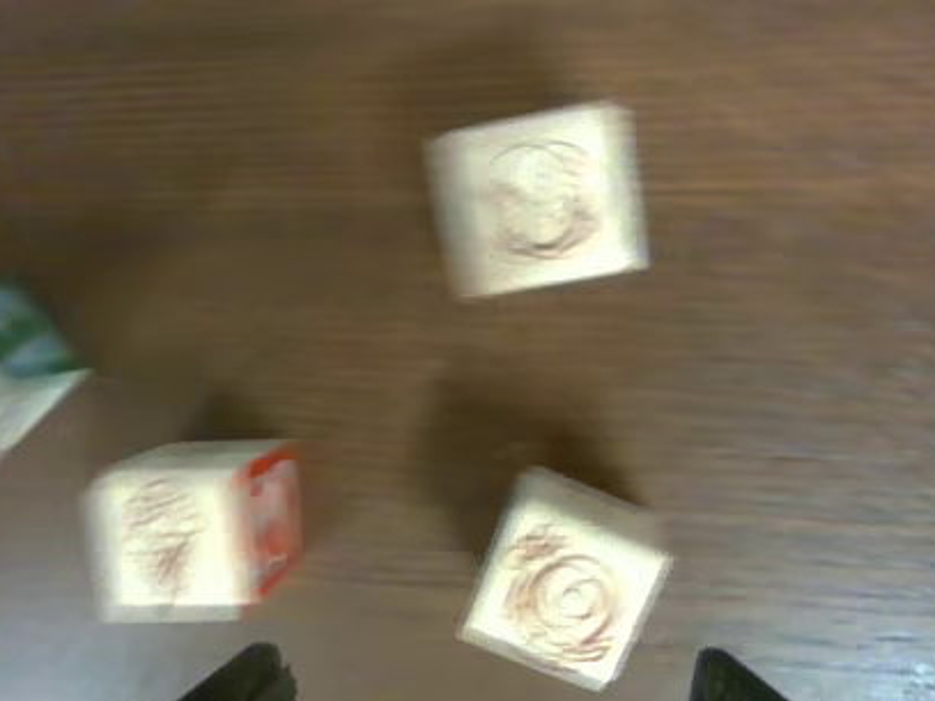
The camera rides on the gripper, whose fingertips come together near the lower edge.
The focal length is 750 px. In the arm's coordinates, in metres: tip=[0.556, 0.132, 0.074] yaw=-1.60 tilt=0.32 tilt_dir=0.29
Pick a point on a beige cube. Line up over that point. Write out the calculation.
Beige cube: at (577, 564)
Spot straight below the gripper: (509, 560)
Offset right in the image ~ 0.013 m
Offset up in the image ~ -0.001 m
Image right, in the arm's axes = (cos(yaw), sin(yaw)) = (cos(-1.60), sin(-1.60)) = (-0.029, -1.000)
Image up, in the arm's axes = (-sin(yaw), cos(yaw)) = (1.000, -0.029)
Move = offset right * image right + offset up * image up = 0.013 * (-0.029, -1.000) + (-0.001) * (1.000, -0.029) = (-0.001, -0.013) m
Target = tip + move = (0.556, 0.132) + (-0.001, -0.013) = (0.555, 0.119) m
Length of the move = sqrt((-0.001)**2 + (-0.013)**2) = 0.013 m
Lined up before moving (within 0.02 m)? 0.013 < 0.02, so yes
